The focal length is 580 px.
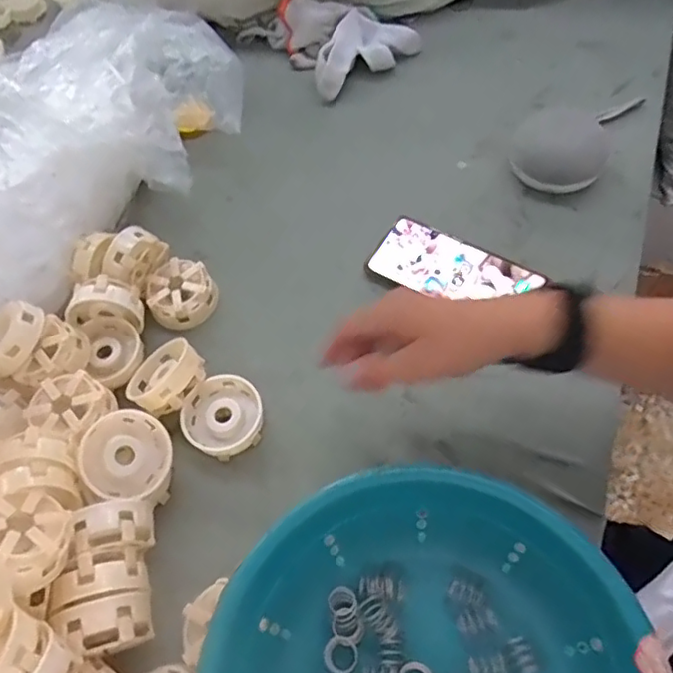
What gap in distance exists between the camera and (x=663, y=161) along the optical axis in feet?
4.657

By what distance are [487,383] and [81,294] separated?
377mm

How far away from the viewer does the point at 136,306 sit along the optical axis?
0.546m

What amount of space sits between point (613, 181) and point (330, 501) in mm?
464

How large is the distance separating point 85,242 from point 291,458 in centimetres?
28.8

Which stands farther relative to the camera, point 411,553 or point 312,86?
point 312,86

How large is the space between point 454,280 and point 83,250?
1.175ft

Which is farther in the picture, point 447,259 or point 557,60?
point 557,60

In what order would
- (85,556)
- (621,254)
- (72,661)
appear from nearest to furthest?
(72,661), (85,556), (621,254)

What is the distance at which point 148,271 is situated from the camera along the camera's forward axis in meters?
0.578

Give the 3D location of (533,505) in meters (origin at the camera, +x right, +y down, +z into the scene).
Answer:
(0.128, 0.110, 0.380)

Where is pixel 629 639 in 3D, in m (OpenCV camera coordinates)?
(0.172, 0.178, 0.343)

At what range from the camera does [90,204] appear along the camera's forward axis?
1.911ft

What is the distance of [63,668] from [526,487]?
0.350 meters

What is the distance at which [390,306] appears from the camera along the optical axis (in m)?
0.382

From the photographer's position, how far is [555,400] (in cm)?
53.2

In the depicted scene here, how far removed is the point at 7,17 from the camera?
88.3cm

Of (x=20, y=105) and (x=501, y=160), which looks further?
(x=501, y=160)

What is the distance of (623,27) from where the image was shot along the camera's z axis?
0.733 meters

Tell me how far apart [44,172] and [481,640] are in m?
0.540

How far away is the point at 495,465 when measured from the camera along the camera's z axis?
0.484 metres

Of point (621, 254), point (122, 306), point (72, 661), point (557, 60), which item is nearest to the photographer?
point (72, 661)

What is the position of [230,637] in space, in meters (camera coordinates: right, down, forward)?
(-0.067, 0.190, 0.369)
